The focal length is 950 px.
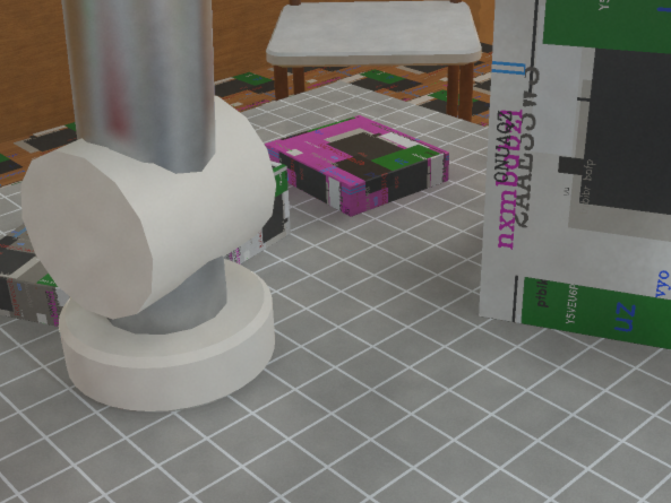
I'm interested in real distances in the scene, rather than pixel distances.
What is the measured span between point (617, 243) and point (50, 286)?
323mm

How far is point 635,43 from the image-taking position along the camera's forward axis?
46.3 centimetres

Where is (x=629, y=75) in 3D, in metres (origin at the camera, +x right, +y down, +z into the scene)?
(0.146, -0.087, 0.471)

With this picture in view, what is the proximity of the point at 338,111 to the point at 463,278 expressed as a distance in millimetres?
326

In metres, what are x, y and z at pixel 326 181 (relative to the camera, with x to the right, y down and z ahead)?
(-0.007, -0.052, 0.701)

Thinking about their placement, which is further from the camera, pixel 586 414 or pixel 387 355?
pixel 387 355

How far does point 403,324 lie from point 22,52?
244.7 centimetres

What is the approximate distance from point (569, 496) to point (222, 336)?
0.189m

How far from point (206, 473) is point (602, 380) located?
21.5 centimetres

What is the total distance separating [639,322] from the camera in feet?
1.741

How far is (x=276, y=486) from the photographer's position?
44.4cm

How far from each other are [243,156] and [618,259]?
210mm

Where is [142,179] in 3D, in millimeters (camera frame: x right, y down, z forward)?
(-90, -34, 443)

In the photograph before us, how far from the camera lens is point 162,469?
0.456 meters

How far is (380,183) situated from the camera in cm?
69.7

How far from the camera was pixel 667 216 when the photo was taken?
0.497m

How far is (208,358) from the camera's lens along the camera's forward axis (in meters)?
0.484

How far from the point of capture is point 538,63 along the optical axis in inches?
19.10

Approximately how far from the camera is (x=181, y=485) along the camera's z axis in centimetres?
44.6

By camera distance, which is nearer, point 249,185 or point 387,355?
point 249,185
